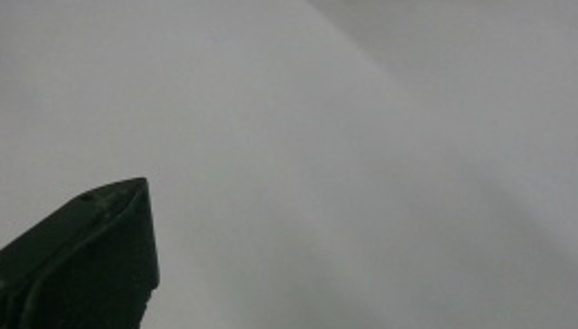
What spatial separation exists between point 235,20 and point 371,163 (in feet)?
0.395

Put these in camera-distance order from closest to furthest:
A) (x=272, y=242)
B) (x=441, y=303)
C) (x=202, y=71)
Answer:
(x=441, y=303), (x=272, y=242), (x=202, y=71)

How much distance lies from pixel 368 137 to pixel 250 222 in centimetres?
6.9

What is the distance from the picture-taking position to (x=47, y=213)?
0.738 feet

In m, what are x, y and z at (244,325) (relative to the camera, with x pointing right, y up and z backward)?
(-0.017, -0.063, -0.189)

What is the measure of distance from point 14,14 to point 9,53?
32 millimetres

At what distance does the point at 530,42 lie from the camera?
24.5 centimetres

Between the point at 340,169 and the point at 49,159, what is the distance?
13.9cm

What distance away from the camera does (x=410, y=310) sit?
0.183 m

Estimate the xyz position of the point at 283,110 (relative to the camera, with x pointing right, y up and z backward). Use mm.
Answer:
(-2, 27, -239)

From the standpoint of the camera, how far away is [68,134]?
24.6cm

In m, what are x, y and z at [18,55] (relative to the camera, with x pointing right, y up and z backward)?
(-0.146, 0.059, -0.278)

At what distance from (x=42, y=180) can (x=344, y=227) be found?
0.142 meters

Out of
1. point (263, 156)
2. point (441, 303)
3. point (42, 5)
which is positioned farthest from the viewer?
point (42, 5)

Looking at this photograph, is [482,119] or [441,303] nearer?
[441,303]

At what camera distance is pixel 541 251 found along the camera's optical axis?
18.8 cm

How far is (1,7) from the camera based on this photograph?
300 mm

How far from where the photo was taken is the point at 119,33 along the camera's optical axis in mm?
279

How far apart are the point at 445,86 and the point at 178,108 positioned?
0.136 meters

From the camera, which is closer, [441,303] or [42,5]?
[441,303]

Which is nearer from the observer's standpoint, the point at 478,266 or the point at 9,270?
the point at 9,270

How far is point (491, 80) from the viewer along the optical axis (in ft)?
0.770

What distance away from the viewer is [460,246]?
19.3 centimetres
